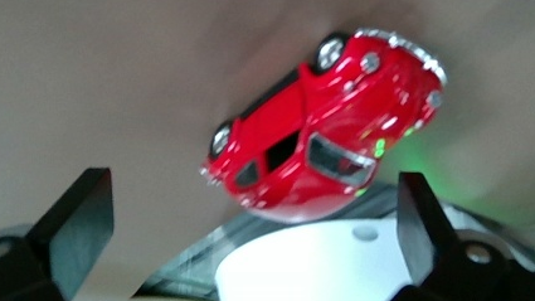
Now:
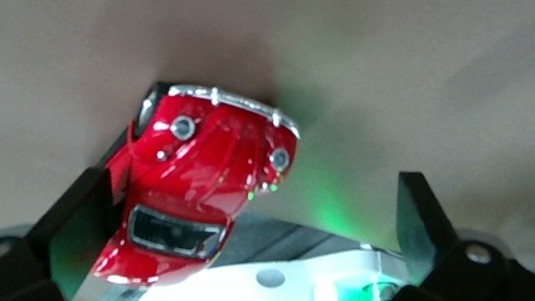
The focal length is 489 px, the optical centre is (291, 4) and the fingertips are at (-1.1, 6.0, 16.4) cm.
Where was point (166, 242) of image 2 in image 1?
[331, 169]
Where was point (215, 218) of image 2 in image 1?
[369, 153]
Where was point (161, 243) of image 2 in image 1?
[327, 170]
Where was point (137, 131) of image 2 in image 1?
[321, 68]
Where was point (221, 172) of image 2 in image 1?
[386, 109]
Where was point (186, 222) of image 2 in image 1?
[348, 153]
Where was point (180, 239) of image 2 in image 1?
[341, 168]
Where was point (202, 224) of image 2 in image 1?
[358, 157]
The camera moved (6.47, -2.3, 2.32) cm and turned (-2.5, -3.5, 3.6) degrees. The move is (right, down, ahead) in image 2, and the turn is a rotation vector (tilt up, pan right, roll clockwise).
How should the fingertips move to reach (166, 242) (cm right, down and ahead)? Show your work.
In image 1: (331, 169)
Lens distortion: small
Corrected for the turn = (331, 169) rotated by (2.5, 3.5, -3.6) degrees = (370, 143)
Parallax in x = 370 - 166 = 204 px
Pixels from centre = 370 - 291 = 79 px
Depth = (focal length * move right - pixels from centre * move ahead) / parallax = (489 * 6.47 - 79 * 2.32) / 204 = (3163.83 - 183.28) / 204 = 2980.55 / 204 = 14.6 cm
Right of the camera = (x - centre x) * depth / focal length = (166 - 291) * 14.6 / 489 = -3.7 cm
Down from the camera = (y - centre y) * depth / focal length = (242 - 4) * 14.6 / 489 = 7.1 cm
From the fingertips = (right, down, depth) - fingertips = (-3.7, 7.1, 14.6) - (-1.1, 6.0, 16.4) = (-2.6, 1.1, -1.8) cm
If I closed now, would that point be between the fingertips? maybe
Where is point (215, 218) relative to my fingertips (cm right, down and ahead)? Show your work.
In image 1: (369, 153)
Lens distortion: small
Corrected for the turn = (369, 153) rotated by (2.5, 3.5, -3.6) degrees = (407, 126)
Parallax in x = 407 - 215 = 192 px
Pixels from centre = 407 - 291 = 116 px
Depth = (focal length * move right - pixels from centre * move ahead) / parallax = (489 * 6.47 - 116 * 2.32) / 192 = (3163.83 - 269.12) / 192 = 2894.71 / 192 = 15.1 cm
Right of the camera = (x - centre x) * depth / focal length = (215 - 291) * 15.1 / 489 = -2.3 cm
Down from the camera = (y - centre y) * depth / focal length = (218 - 4) * 15.1 / 489 = 6.6 cm
From the fingertips = (right, down, depth) - fingertips = (-2.3, 6.6, 15.1) - (-1.1, 6.0, 16.4) = (-1.2, 0.6, -1.3) cm
If I closed now, would that point be between the fingertips? yes
